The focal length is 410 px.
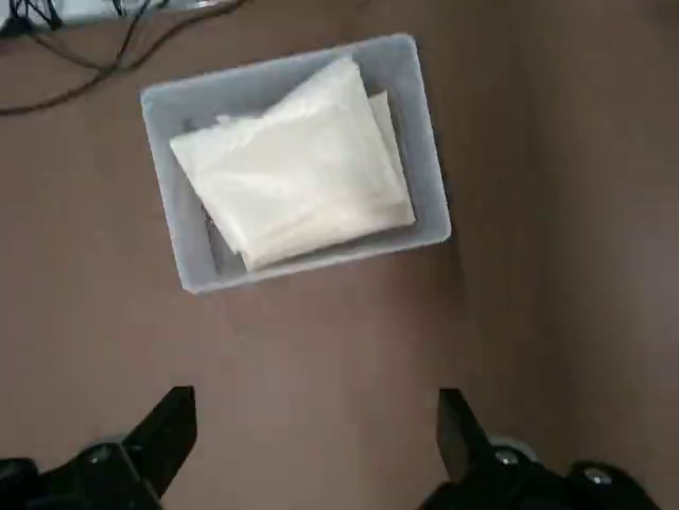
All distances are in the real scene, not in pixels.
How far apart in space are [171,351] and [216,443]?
149 mm

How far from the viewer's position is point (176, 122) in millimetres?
546

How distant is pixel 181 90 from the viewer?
1.664ft

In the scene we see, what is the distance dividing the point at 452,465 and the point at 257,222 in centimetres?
43.9

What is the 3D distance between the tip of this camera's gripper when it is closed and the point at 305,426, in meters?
0.476

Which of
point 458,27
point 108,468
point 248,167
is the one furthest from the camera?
point 458,27

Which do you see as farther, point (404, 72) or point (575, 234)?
point (575, 234)

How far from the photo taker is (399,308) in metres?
0.582

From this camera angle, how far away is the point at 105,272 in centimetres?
58.0

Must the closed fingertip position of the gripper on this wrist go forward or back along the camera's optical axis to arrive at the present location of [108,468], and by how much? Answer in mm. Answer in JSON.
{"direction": "back", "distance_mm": 64}

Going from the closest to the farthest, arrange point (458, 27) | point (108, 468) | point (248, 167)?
point (108, 468)
point (248, 167)
point (458, 27)

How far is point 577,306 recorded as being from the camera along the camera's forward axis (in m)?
0.576

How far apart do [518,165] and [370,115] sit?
0.228 m

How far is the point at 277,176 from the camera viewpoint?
51.1 centimetres

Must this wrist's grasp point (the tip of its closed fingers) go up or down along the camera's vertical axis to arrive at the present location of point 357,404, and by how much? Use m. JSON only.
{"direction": "down", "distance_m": 0.154}

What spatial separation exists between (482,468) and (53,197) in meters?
0.664

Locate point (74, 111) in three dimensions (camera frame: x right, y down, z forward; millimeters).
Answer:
(-371, -209, 568)

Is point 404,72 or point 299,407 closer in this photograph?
point 404,72

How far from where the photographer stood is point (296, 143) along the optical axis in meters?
0.502

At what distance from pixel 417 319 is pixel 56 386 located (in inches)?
20.77

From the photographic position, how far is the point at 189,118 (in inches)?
22.41

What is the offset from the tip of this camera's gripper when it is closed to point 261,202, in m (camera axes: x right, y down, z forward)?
(-0.092, -0.124, 0.361)

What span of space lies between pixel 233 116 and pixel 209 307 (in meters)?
0.270

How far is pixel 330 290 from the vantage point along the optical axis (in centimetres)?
58.3

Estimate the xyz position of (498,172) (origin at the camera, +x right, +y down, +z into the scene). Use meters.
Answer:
(0.218, -0.123, 0.571)

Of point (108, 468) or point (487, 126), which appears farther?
point (487, 126)

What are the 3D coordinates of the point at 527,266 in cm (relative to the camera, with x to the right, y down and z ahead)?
(26.2, 0.7, 57.6)
